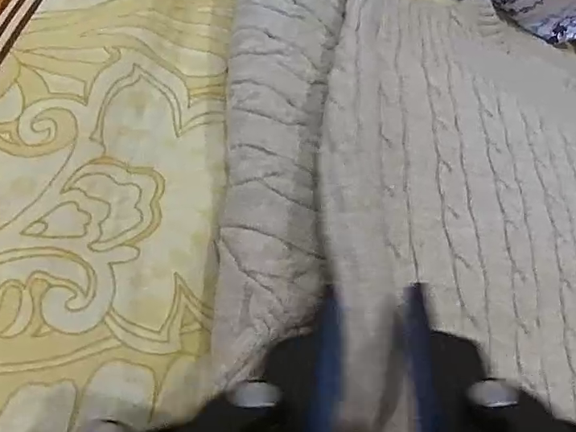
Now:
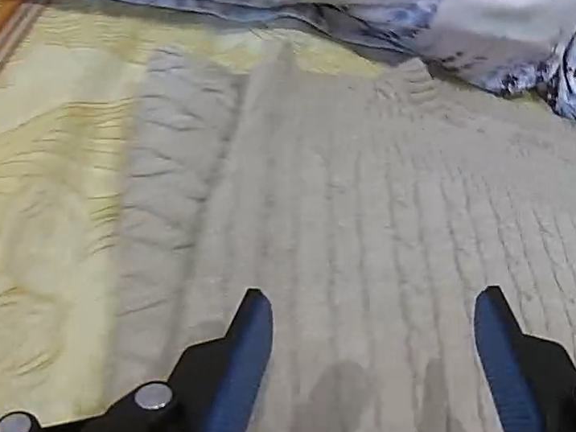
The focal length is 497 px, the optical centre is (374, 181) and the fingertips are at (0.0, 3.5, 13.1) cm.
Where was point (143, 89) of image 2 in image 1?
out of view
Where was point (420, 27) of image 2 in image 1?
out of view
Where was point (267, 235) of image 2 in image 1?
[383, 121]
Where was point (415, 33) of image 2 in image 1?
out of view
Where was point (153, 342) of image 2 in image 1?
[271, 213]
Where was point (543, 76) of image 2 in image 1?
out of view
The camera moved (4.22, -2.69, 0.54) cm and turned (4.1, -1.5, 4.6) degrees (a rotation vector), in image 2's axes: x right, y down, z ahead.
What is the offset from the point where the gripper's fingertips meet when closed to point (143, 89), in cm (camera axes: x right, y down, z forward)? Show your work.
Match in image 1: out of view, so can't triangulate
Estimated depth ≈ 18.1 cm
Right of the camera ≈ -9.2 cm
Down from the camera ≈ -3.7 cm
From the fingertips = (right, down, depth) - fingertips = (-9.2, -3.7, 18.1) - (0.0, 3.5, 13.1) = (-9.2, -7.2, 5.0) cm
If I closed now, would that point be between the fingertips? no
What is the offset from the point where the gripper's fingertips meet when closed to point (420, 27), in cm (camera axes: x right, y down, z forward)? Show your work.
Match in image 1: out of view, so can't triangulate
Estimated depth ≈ 27.7 cm
Right of the camera ≈ 2.6 cm
Down from the camera ≈ -8.9 cm
From the fingertips = (right, down, depth) - fingertips = (2.6, -8.9, 27.7) - (0.0, 3.5, 13.1) = (2.6, -12.4, 14.6) cm
If I closed now, would that point be between the fingertips? no
